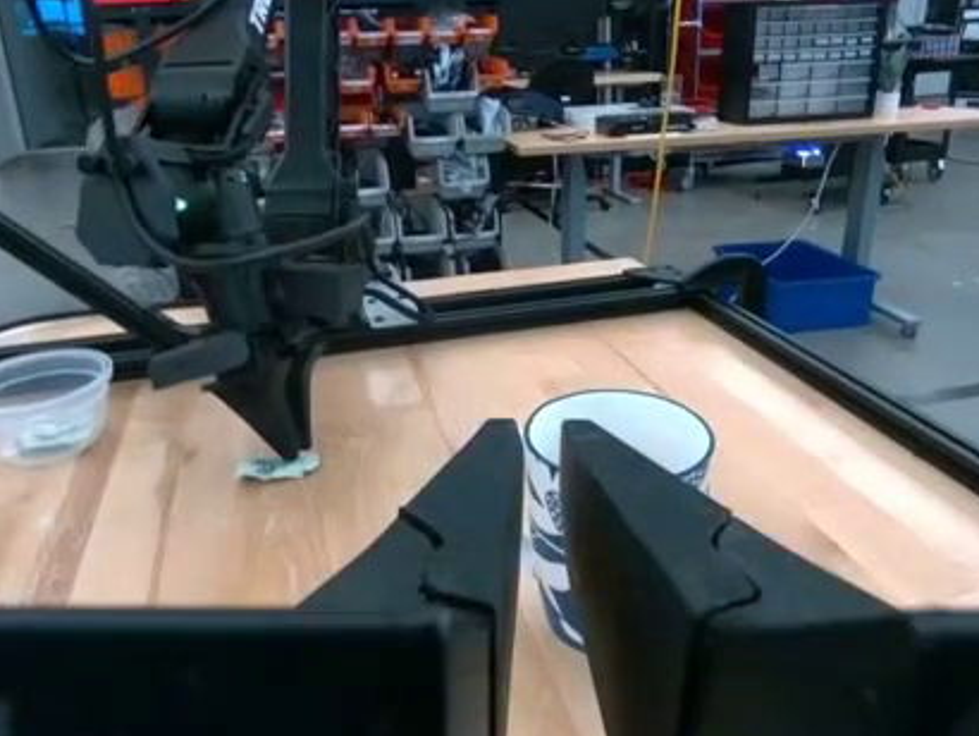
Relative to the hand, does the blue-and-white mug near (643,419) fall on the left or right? right
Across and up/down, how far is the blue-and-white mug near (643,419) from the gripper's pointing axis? right by 77 mm, then down by 122 mm
